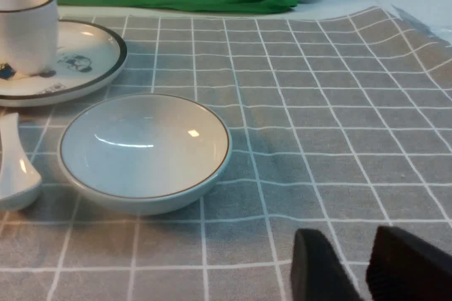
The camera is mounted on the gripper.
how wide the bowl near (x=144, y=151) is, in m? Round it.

around 0.13 m

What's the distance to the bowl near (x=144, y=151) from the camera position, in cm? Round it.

around 32 cm

